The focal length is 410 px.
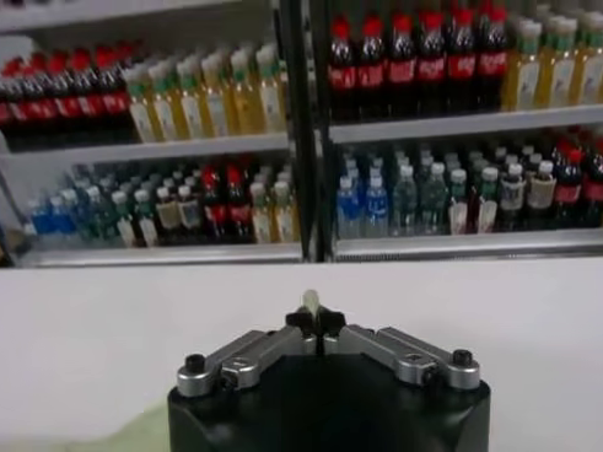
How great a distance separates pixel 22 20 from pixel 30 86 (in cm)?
16.6

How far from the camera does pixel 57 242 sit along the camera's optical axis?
4.344 feet

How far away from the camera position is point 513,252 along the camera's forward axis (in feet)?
3.531

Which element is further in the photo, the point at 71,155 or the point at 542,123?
the point at 71,155

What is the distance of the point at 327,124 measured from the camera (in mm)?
1037

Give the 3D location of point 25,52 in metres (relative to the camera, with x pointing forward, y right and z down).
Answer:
(1.410, -0.954, -0.599)

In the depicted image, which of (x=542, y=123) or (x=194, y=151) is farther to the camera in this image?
(x=194, y=151)

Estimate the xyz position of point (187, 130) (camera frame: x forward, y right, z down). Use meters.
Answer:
(1.128, -0.315, -0.262)

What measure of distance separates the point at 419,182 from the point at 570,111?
1.257 ft

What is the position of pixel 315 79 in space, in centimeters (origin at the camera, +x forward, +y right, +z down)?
(92.6, 3.1, -33.2)

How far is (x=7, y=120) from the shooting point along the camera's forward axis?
3.841 feet

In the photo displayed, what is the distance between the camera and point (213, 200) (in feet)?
3.904

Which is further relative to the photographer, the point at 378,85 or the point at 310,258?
the point at 310,258

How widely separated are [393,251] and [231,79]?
637 millimetres

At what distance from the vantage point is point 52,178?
1.404m

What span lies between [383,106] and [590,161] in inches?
21.60

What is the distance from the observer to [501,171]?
1087 millimetres

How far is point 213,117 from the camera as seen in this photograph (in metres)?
1.093

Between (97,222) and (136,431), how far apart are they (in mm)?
1149

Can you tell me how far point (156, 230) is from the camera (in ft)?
4.154

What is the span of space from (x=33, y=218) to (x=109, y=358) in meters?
1.185
